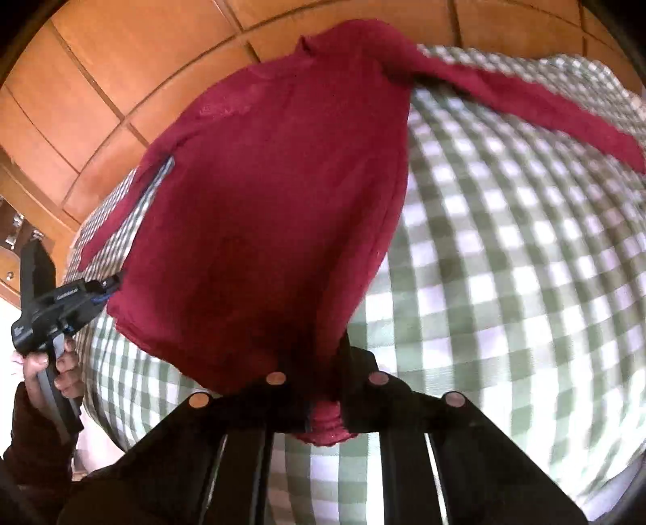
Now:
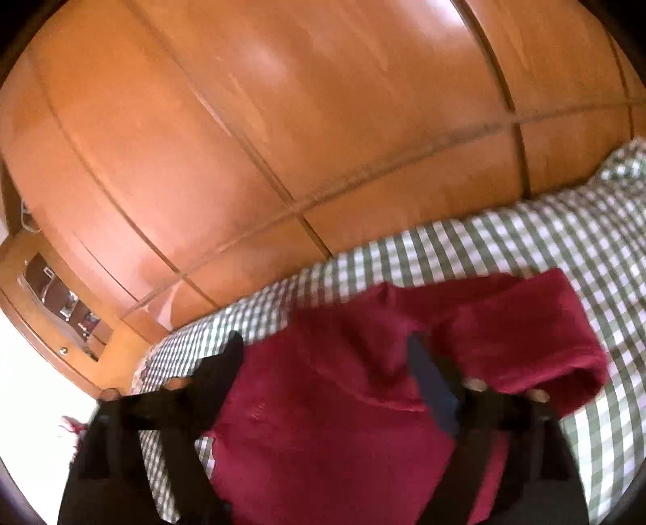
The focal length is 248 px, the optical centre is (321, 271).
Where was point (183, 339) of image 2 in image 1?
[117, 188]
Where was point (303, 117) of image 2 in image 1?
out of view
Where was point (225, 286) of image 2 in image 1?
[165, 124]
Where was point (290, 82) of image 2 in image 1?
out of view
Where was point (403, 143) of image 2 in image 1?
out of view
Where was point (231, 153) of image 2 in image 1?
out of view
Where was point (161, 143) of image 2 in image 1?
out of view
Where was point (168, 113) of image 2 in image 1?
out of view
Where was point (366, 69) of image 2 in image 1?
out of view
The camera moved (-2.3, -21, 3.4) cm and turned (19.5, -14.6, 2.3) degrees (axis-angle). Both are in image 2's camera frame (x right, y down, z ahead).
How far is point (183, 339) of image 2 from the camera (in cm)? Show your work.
Same point in image 1: (117, 188)
Lens distortion: too large to triangulate
Depth by eye: about 62.5 cm
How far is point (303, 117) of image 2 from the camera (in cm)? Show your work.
Same point in image 1: out of view, so can't triangulate
Depth by eye: about 30.6 cm
